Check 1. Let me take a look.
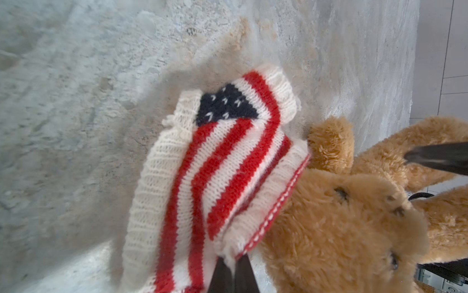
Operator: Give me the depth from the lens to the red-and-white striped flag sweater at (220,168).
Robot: Approximately 0.094 m.
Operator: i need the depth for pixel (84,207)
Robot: I'd estimate 0.096 m.
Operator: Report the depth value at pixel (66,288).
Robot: Roughly 0.095 m.
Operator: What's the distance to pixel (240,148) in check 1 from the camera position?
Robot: Maybe 0.100 m.
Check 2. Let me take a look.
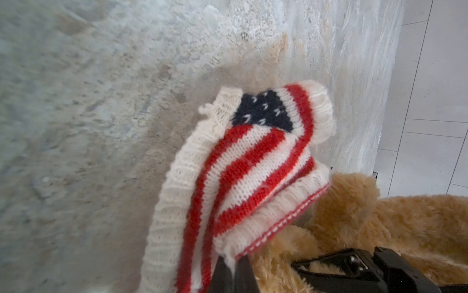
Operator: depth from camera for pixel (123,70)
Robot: I'd estimate 0.077 m.
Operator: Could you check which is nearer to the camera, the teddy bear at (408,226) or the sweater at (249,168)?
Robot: Pretty sure it's the sweater.
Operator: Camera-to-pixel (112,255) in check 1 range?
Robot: Its depth is about 0.106 m.
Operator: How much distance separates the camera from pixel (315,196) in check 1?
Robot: About 0.130 m.
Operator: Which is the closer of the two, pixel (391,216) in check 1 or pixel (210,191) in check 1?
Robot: I'd say pixel (210,191) in check 1.
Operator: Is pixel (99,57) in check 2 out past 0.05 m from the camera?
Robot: Yes
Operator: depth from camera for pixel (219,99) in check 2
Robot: It's about 0.108 m away.
